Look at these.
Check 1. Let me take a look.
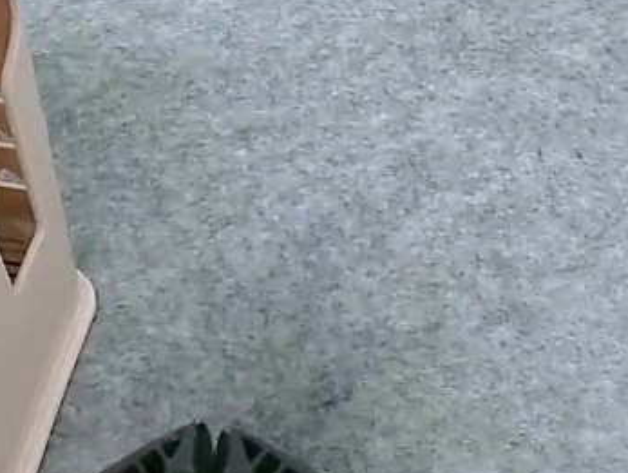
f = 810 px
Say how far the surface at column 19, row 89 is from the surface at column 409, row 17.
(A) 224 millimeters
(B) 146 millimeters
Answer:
(A) 224 millimeters
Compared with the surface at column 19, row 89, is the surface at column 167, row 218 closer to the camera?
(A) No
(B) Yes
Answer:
(A) No
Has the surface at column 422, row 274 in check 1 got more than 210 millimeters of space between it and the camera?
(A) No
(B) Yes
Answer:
(B) Yes
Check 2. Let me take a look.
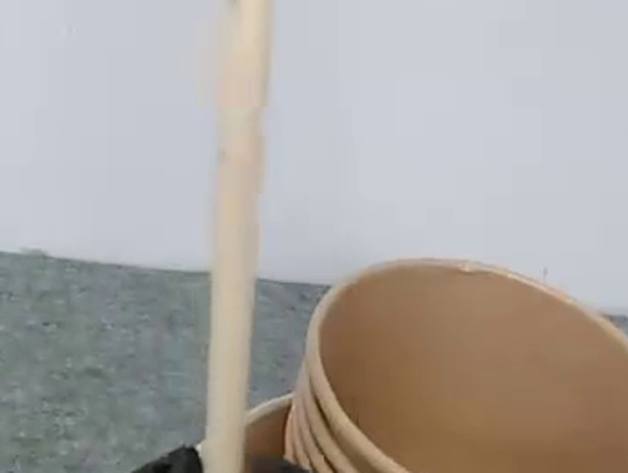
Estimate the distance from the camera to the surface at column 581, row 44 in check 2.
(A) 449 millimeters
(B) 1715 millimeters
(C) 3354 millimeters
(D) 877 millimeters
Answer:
(A) 449 millimeters
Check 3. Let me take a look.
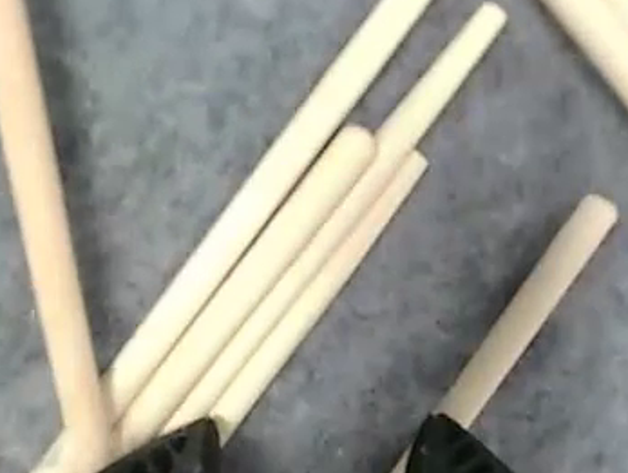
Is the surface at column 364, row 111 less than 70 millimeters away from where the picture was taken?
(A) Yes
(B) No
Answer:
(B) No
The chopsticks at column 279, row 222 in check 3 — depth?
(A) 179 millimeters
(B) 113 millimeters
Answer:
(B) 113 millimeters
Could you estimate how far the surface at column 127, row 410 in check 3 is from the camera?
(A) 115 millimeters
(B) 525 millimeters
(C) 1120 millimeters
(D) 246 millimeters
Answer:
(A) 115 millimeters
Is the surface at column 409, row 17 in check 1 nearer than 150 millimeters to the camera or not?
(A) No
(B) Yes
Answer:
(A) No
